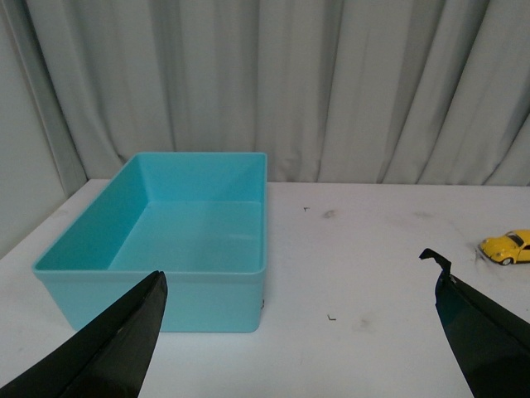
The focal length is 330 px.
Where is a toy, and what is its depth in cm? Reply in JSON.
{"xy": [507, 245], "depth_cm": 47.8}
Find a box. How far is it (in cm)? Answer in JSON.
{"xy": [178, 240], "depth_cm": 52.7}
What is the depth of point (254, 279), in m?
0.32
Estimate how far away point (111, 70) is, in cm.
58.1
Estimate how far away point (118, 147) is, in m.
0.65
